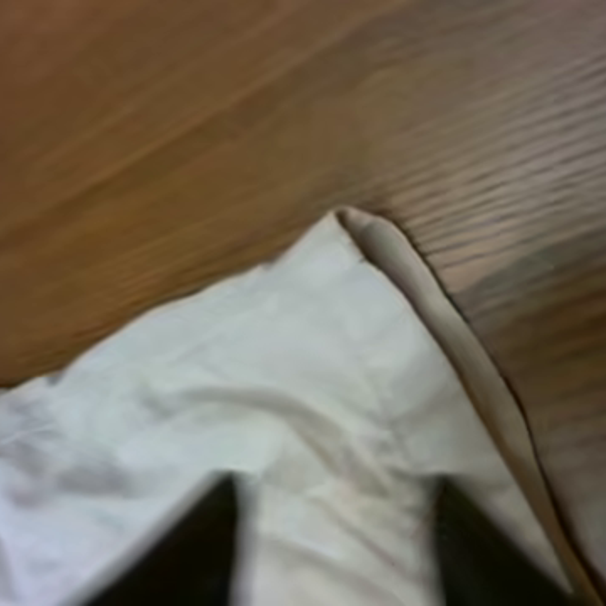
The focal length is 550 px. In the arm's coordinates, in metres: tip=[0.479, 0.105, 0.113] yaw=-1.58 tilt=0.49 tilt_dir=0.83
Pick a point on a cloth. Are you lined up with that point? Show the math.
Cloth: at (280, 379)
Spot straight below the gripper: (447, 369)
Error right in the image ~ -0.067 m
Error up in the image ~ -0.011 m
Image right, in the arm's axes = (cos(yaw), sin(yaw)) = (cos(-1.58), sin(-1.58)) = (-0.009, -1.000)
Image up, in the arm's axes = (-sin(yaw), cos(yaw)) = (1.000, -0.009)
Move = error right * image right + error up * image up = -0.067 * (-0.009, -1.000) + (-0.011) * (1.000, -0.009) = (-0.010, 0.067) m
Goal = tip + move = (0.479, 0.105) + (-0.010, 0.067) = (0.469, 0.172) m
Length of the move = sqrt((-0.010)**2 + 0.067**2) = 0.068 m
Lined up (within 0.02 m)? 0.068 >= 0.02, so no
